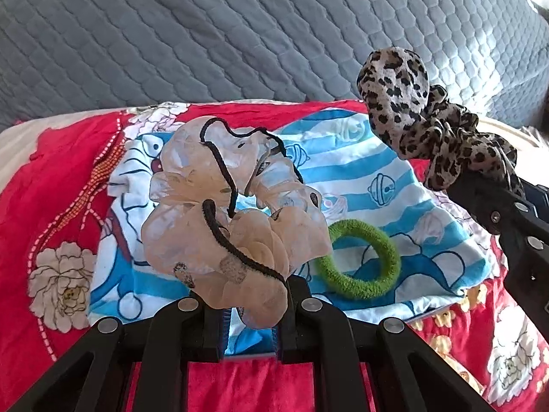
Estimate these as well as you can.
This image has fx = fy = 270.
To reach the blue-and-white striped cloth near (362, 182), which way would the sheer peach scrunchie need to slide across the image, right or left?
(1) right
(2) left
1
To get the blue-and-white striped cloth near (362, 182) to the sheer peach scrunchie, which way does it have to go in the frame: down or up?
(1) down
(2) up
1
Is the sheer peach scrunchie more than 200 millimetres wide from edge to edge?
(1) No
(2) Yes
1
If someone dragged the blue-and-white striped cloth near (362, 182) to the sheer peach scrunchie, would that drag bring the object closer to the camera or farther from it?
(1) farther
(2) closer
2
